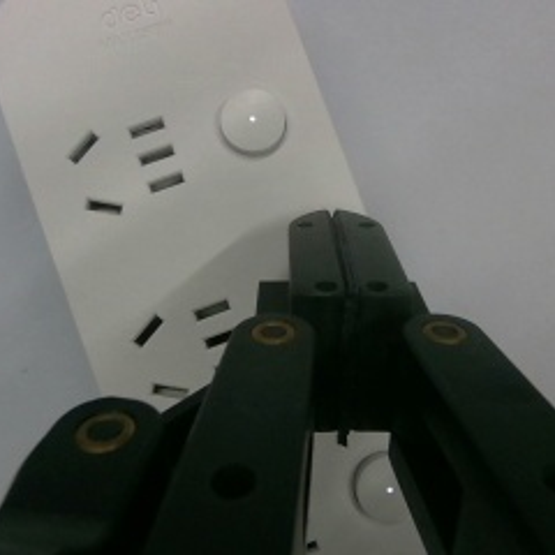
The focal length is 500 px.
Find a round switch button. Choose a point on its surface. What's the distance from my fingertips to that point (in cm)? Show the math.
Where the fingertips would meet: at (318, 256), depth: about 10.8 cm
Round switch button: at (253, 114), depth: about 11.0 cm
Forward = object depth - fingertip depth = 11.0 - 10.8 = 0.2 cm
Right of the fingertips: about -1.4 cm
Down from the fingertips: about -3.1 cm
Straight-line distance = sqrt(forward^2 + right^2 + down^2) = sqrt(0.2^2 + (-1.4)^2 + (-3.1)^2) = 3.4 cm
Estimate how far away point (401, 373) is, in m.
0.078
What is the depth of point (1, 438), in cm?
13.7
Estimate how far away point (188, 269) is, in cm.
11.0
